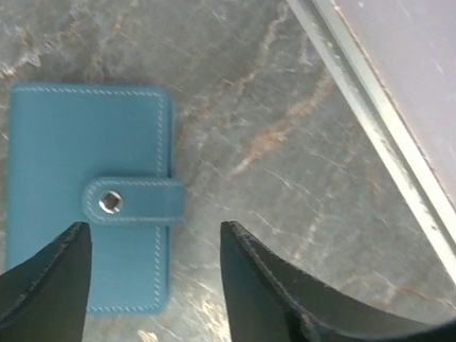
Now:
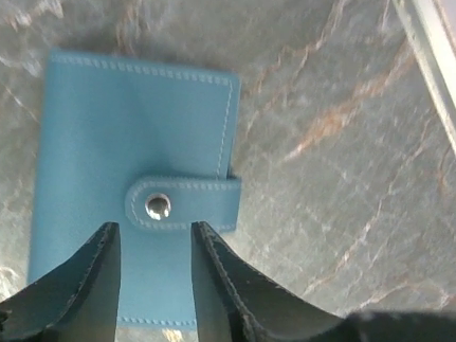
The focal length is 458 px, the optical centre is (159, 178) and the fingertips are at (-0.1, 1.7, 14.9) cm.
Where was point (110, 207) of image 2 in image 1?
[70, 207]
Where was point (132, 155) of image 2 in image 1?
[84, 161]
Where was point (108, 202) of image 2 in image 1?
[67, 203]
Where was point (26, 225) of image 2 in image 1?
[7, 237]
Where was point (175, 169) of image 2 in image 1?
[122, 170]
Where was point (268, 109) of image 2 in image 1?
[215, 131]
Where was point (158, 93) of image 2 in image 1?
[101, 109]
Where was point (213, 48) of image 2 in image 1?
[164, 84]
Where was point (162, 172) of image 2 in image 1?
[111, 173]
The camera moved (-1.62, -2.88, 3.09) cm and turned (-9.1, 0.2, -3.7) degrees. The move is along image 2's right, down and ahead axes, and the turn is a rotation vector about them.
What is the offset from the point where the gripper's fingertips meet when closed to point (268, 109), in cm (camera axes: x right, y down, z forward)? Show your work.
In image 1: (215, 131)
Lens distortion: small
With the camera's turn undone = (215, 131) rotated by (9.1, -0.2, 3.7) degrees = (220, 60)
Disparity in y = 60 - 109 = -49 px
Pixels from centre = 60 - 178 = -118 px
Depth = (focal length × move down - pixels from centre × move ahead) / disparity = (458 × (-2.88) - (-118) × 3.09) / (-49) = (-1319.04 - (-364.62)) / (-49) = -954.42 / (-49) = 19.5 cm
Right of the camera = (x - centre x) × depth / focal length = (268 - 159) × 19.5 / 458 = 4.6 cm
Down from the camera = (y - centre y) × depth / focal length = (109 - 178) × 19.5 / 458 = -2.9 cm
Offset = (right, down, depth) - fingertips = (4.6, -2.9, 19.5) - (-0.1, 1.7, 14.9) = (4.7, -4.6, 4.6) cm
Between the fingers? no
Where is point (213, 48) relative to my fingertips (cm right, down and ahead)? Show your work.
In image 1: (164, 84)
Lens distortion: small
With the camera's turn undone = (164, 84) rotated by (9.1, -0.2, 3.7) degrees = (171, 6)
Disparity in x = 171 - 213 = -42 px
Pixels from centre = 171 - 159 = 12 px
Depth = (focal length × move right - pixels from centre × move ahead) / disparity = (458 × (-1.62) - 12 × 3.09) / (-42) = (-741.96 - 37.08) / (-42) = -779.04 / (-42) = 18.5 cm
Right of the camera = (x - centre x) × depth / focal length = (213 - 159) × 18.5 / 458 = 2.2 cm
Down from the camera = (y - centre y) × depth / focal length = (48 - 178) × 18.5 / 458 = -5.3 cm
Offset = (right, down, depth) - fingertips = (2.2, -5.3, 18.5) - (-0.1, 1.7, 14.9) = (2.3, -7.0, 3.6) cm
Between the fingers? no
